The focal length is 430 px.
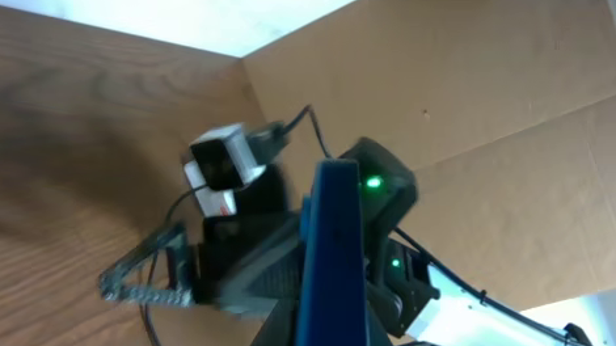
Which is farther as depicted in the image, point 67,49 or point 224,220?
point 67,49

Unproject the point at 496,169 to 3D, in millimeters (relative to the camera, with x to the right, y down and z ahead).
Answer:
(406, -7, 899)

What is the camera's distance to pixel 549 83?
2.763 feet

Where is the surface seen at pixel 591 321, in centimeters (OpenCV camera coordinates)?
(208.6, 109.5, 301.3)

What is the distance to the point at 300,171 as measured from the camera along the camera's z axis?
1.026 meters

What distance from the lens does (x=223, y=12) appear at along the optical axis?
71.4 cm

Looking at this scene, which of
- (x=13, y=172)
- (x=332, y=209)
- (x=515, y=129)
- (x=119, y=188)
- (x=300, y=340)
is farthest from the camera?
(x=515, y=129)

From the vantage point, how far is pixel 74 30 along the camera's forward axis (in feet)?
1.759

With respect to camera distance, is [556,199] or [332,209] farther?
[556,199]

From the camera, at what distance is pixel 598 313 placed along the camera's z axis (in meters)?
2.992

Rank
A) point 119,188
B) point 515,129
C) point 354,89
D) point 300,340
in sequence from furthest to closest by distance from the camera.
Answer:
point 354,89, point 515,129, point 119,188, point 300,340

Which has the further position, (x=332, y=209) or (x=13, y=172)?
(x=13, y=172)

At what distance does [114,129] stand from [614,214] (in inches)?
37.07

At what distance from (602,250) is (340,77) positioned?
0.679 meters

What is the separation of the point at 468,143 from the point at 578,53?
27.6 centimetres

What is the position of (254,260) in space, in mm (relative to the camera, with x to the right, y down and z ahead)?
(-29, 47, 234)

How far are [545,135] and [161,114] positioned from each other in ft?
2.446

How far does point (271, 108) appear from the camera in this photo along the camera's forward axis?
104.2 centimetres

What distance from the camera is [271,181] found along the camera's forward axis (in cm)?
31.7

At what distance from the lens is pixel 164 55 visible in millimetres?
719

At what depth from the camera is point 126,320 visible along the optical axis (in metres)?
0.445

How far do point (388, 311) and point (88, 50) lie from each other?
18.77 inches

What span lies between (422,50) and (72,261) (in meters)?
0.765
